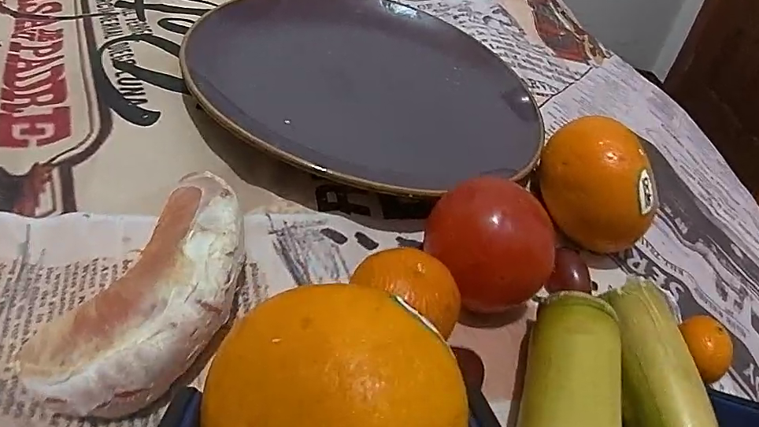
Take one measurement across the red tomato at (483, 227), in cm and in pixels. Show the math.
Actual size ≈ 4.6 cm
Edges: (454, 186), (531, 295)
Size in the image = √((531 - 454)² + (295 - 186)²) = 133 px
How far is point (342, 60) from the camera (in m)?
0.255
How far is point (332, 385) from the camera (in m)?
0.086
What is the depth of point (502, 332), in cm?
17.1
